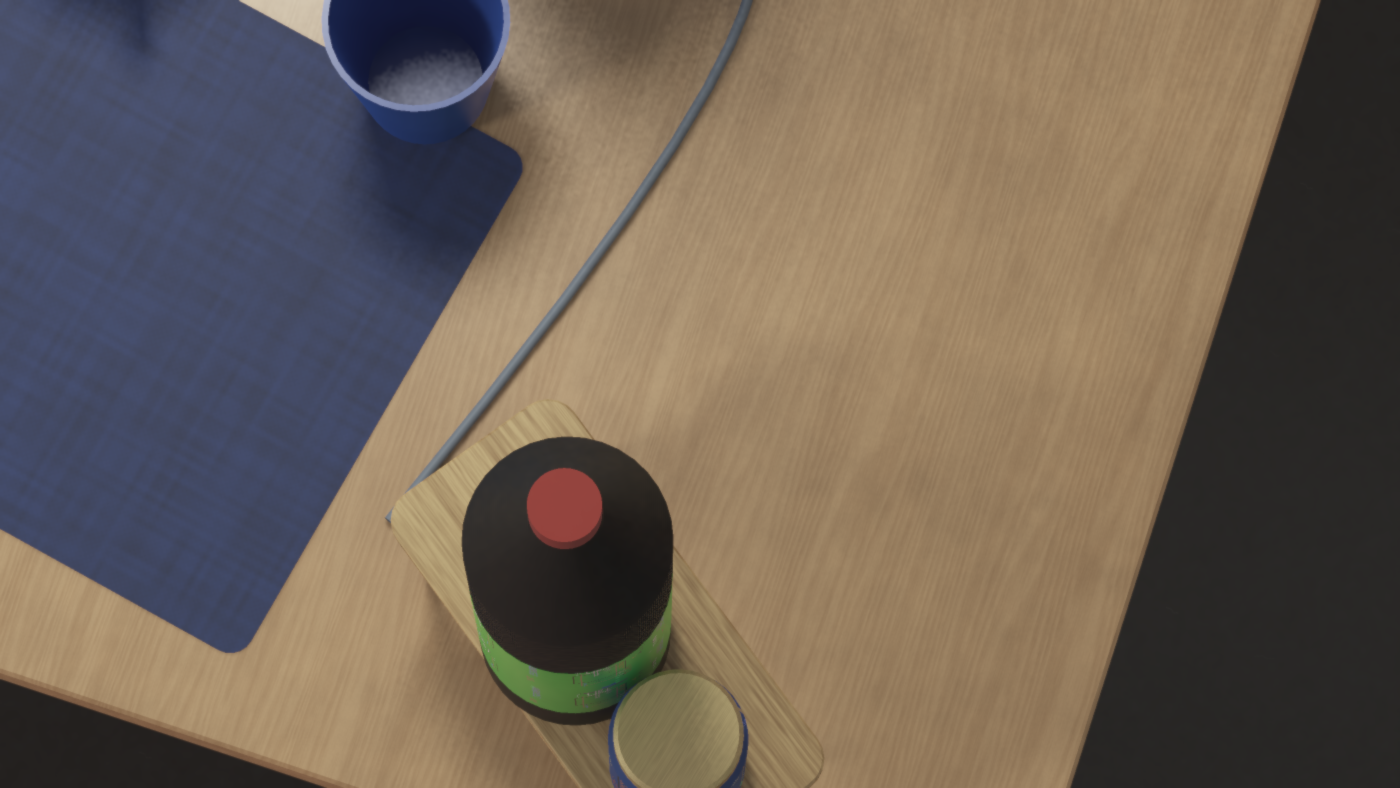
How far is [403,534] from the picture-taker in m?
2.294

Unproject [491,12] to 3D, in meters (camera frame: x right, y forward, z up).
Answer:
(-0.099, 2.359, 0.181)

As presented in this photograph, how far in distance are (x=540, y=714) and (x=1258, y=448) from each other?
1.178m

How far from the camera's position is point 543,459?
2.039 meters

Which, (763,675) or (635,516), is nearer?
(635,516)

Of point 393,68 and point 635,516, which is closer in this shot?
point 635,516

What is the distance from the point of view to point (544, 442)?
2.062 m

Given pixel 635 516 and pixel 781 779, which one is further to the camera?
pixel 781 779

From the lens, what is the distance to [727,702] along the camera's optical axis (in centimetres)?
217.8

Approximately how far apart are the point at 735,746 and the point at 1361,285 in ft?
4.237

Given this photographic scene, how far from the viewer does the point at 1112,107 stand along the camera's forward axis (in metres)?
2.432

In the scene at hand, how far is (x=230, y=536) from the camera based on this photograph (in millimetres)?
2382

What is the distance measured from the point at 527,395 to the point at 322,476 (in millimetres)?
106

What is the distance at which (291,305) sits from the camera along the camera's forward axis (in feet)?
7.894

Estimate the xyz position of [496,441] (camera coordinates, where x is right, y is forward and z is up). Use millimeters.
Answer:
(-94, 2303, -22)

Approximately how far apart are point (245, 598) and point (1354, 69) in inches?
49.74

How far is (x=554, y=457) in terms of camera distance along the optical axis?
6.688ft
